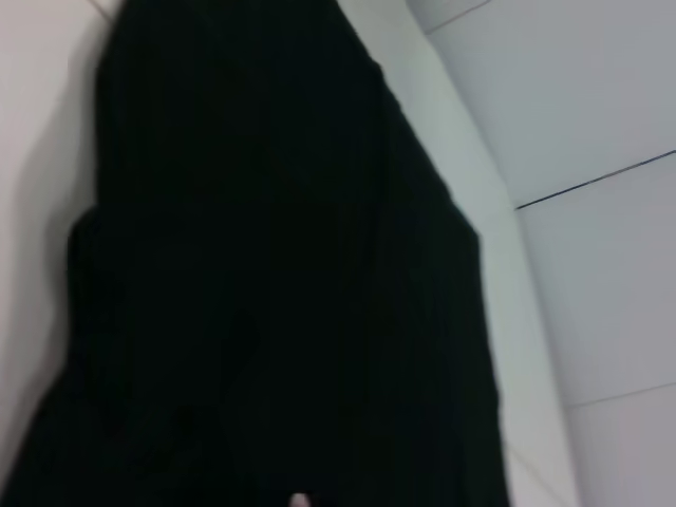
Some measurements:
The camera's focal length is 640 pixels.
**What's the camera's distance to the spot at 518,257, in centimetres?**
104.9 cm.

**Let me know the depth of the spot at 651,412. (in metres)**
0.937 m.

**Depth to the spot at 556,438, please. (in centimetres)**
87.2 cm.

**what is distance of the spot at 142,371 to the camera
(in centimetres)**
21.7 cm.

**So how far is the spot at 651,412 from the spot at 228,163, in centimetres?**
84.6 cm.

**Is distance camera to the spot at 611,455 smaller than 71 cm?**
No.

